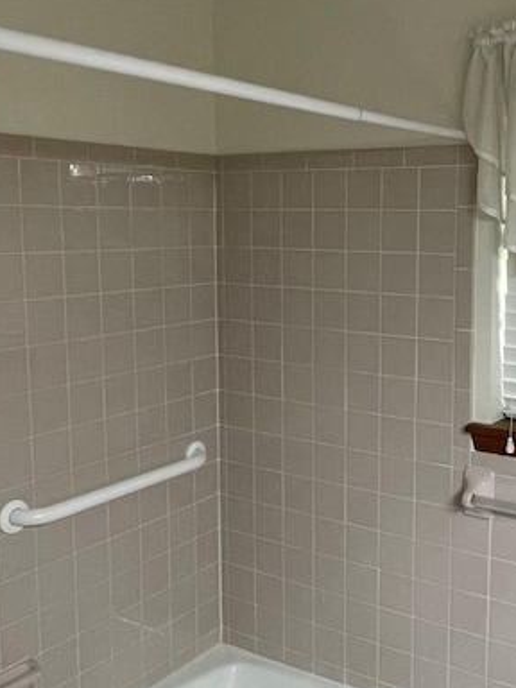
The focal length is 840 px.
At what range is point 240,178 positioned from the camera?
2.41 m

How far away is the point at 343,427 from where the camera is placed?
227 centimetres

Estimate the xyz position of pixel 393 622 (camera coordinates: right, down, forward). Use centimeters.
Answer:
(37, 75, 224)

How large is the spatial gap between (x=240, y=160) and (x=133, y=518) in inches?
40.8

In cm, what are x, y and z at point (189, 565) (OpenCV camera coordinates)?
(-19, 65, 253)

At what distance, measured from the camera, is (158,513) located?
2420 millimetres

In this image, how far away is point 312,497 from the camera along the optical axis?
2.37 meters

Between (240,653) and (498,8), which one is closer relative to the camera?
(498,8)

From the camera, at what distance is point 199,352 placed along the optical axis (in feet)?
8.16

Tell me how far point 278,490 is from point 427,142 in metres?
1.07

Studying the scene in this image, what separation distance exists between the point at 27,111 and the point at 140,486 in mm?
952

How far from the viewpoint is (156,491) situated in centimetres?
240

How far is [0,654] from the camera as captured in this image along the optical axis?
2076mm

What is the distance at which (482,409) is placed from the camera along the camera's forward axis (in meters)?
2.03

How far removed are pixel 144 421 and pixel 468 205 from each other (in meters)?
1.05

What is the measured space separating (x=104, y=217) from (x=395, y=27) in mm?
875

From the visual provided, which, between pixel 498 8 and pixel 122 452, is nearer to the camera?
pixel 498 8

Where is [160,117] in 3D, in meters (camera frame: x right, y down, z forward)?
(-0.25, -0.61, 2.30)

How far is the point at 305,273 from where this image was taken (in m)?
2.29

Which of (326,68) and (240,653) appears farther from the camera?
(240,653)

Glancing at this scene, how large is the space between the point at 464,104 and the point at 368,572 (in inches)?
49.3
